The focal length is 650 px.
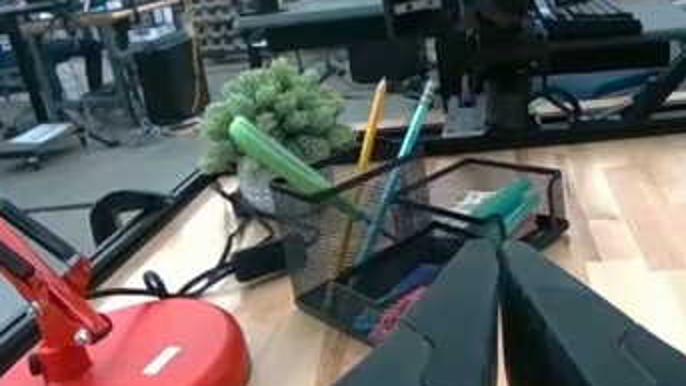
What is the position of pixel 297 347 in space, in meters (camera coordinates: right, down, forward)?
(-0.026, 0.092, 0.404)

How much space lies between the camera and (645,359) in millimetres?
63

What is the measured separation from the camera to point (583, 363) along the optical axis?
64 millimetres

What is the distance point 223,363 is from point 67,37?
3891mm

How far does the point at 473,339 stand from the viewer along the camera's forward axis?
6.9 centimetres

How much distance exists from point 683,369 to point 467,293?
0.093ft

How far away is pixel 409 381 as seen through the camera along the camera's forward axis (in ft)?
0.202

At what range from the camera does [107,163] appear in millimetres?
3161

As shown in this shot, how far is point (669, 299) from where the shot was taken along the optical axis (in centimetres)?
35.2

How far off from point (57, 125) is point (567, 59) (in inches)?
136.69

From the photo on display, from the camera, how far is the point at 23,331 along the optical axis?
0.477m

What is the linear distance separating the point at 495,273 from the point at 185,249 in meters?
0.500

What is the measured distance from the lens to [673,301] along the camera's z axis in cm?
35.0

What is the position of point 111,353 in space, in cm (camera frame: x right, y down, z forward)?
(-12.9, 9.0, 39.6)

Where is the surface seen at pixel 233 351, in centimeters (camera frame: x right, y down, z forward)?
(-6.0, 8.8, 38.2)

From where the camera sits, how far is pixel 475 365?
0.211 ft
